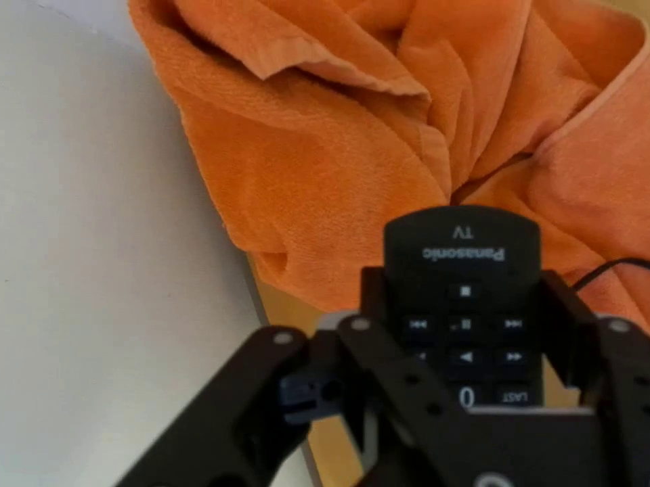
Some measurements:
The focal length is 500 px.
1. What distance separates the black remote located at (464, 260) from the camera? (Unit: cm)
Its depth is about 14.6 cm.
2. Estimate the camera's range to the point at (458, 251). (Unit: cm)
Around 14.7 cm.
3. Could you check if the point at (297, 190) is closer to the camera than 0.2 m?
no
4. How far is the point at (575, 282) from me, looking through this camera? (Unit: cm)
Maybe 29.0 cm.
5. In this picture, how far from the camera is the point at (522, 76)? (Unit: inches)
I'd say 11.6 in.
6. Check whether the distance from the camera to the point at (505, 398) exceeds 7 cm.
yes
